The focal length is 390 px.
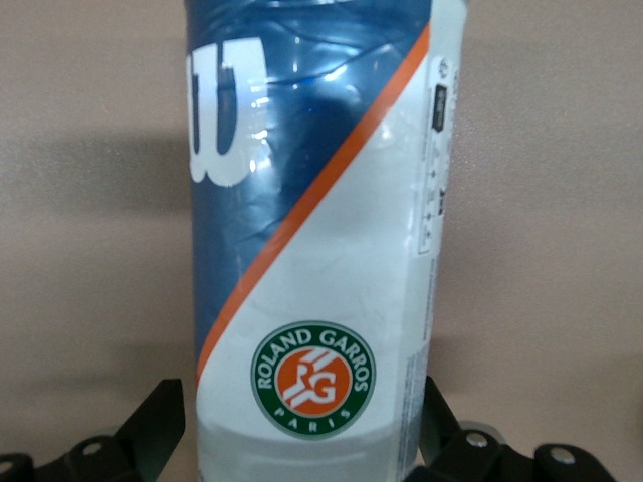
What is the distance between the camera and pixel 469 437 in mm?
105

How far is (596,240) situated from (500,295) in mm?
43

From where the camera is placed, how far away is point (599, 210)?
5.88 inches

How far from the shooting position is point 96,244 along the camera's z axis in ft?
0.49

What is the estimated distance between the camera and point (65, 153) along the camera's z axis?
14.3 cm

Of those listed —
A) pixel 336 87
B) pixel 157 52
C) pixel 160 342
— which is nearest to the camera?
pixel 336 87

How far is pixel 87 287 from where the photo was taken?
153mm

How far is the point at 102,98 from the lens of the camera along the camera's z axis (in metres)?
0.14

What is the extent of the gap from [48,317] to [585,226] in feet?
0.71

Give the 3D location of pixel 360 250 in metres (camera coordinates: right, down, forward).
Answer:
(0.008, 0.002, 0.090)

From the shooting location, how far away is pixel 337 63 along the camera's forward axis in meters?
0.08

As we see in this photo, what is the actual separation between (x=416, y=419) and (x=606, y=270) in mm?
104

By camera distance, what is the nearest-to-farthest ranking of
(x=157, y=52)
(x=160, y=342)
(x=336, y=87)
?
(x=336, y=87) → (x=157, y=52) → (x=160, y=342)

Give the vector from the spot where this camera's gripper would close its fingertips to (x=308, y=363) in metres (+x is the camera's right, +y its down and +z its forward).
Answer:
(0.007, -0.030, -0.069)

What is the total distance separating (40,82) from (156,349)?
0.11 meters

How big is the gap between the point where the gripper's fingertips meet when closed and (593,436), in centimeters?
13.2

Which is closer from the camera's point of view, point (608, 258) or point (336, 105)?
point (336, 105)

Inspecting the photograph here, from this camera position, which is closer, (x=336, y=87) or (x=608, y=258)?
(x=336, y=87)

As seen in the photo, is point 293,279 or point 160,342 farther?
point 160,342

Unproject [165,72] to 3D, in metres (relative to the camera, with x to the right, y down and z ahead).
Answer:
(-0.057, -0.061, 0.138)

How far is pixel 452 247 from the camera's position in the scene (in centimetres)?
15.2

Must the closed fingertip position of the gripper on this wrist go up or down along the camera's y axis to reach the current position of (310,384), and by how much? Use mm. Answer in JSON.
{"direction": "up", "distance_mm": 25}

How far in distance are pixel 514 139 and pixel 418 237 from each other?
7.8cm

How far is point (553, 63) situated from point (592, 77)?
1.6 cm

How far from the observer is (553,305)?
157 millimetres

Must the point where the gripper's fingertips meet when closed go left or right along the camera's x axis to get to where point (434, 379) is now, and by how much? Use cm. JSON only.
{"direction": "right", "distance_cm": 5.8}

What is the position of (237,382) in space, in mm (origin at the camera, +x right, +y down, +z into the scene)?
(-22, 35, 98)
